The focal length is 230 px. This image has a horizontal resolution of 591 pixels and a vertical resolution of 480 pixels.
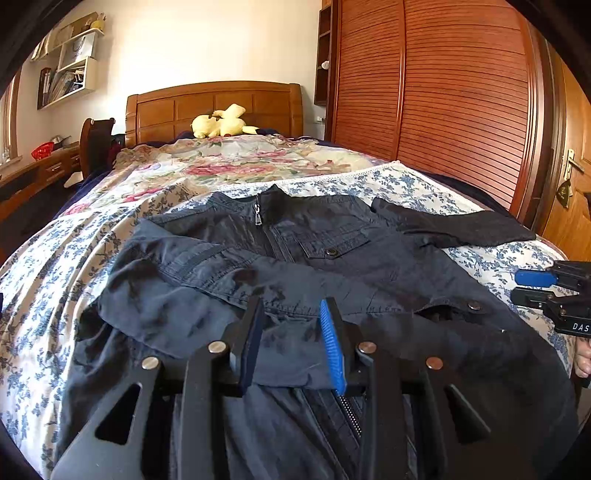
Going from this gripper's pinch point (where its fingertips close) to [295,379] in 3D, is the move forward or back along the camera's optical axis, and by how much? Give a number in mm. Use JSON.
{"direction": "forward", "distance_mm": 24}

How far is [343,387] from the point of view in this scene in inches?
2.55

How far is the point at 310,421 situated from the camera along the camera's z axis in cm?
12.2

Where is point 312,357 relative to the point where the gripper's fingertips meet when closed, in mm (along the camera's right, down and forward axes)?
(15, 56, 36)

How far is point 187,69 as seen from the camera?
1.237 m

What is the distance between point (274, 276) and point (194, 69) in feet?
6.211

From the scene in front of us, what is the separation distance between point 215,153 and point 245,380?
1.362m

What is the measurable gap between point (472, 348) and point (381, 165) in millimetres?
728

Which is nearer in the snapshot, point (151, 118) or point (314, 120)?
point (151, 118)

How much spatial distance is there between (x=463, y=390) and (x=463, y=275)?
0.295 metres

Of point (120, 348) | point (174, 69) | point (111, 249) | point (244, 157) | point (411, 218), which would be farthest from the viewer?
point (174, 69)

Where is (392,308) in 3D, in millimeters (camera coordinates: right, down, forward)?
(100, 64, 208)

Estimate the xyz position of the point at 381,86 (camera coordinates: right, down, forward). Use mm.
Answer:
(489, -891, 970)

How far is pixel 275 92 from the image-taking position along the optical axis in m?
1.558

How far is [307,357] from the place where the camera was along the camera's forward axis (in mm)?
169

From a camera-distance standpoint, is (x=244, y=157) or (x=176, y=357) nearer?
(x=176, y=357)

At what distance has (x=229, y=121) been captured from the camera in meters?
1.378

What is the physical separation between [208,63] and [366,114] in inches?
51.15

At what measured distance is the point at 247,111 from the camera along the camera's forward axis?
1.523 meters

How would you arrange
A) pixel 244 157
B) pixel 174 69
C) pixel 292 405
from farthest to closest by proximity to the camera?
pixel 174 69 → pixel 244 157 → pixel 292 405

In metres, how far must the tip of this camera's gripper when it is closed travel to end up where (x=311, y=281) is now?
0.134

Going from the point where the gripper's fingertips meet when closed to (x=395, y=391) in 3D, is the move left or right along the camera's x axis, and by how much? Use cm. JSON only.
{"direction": "right", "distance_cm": 3.1}

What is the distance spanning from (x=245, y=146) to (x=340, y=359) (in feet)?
4.555

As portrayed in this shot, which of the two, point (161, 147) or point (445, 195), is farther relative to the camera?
point (161, 147)

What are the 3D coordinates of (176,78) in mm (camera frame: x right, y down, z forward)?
(-922, -1315, 1239)

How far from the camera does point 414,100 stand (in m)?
0.801

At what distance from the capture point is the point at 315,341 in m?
0.182
